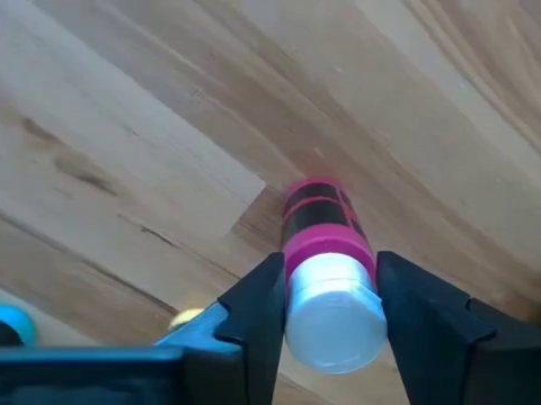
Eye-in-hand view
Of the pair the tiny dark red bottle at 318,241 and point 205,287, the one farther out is point 205,287.
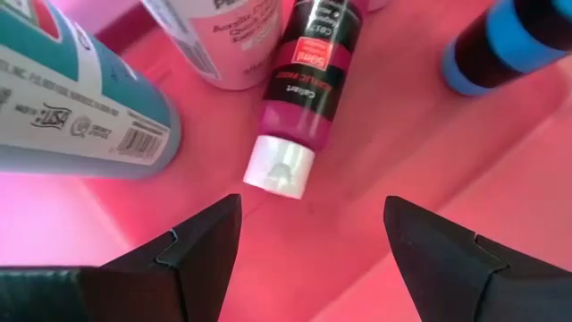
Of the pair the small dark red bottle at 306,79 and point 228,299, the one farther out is point 228,299.
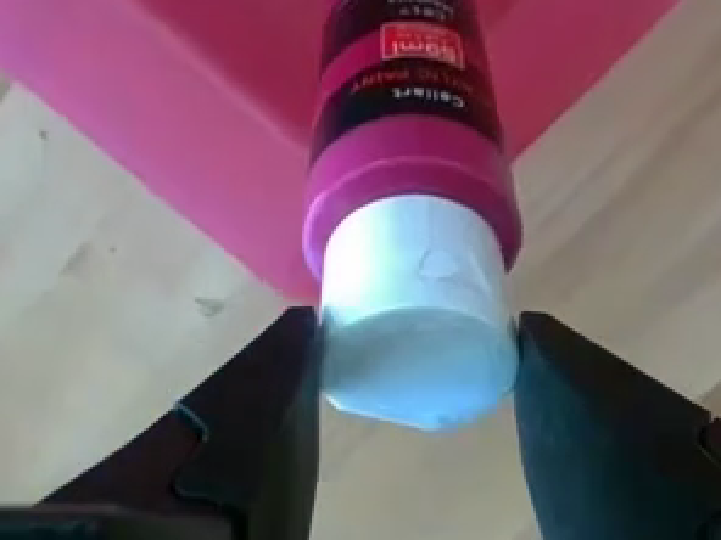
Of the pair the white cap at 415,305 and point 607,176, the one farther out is point 607,176.
